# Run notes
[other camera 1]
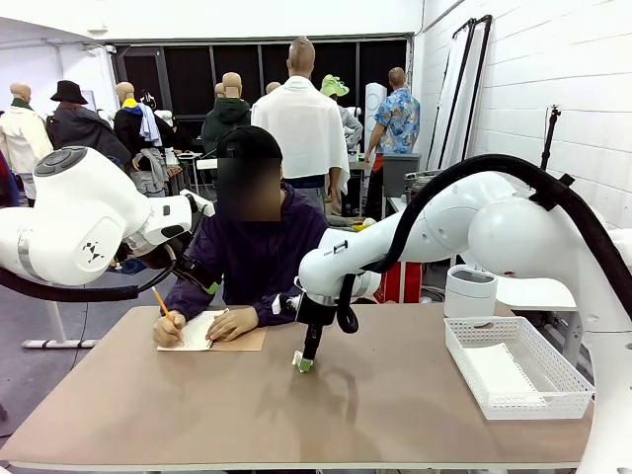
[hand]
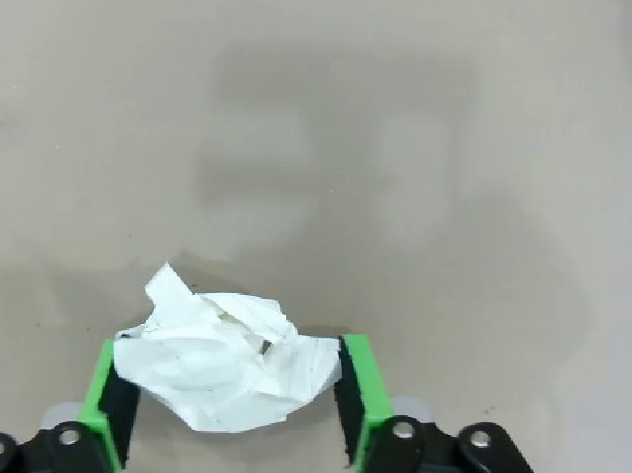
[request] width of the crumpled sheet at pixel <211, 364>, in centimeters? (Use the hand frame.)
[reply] Roughly 4.8cm.
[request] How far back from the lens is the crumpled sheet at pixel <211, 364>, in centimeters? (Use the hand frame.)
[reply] That's 12.1cm.
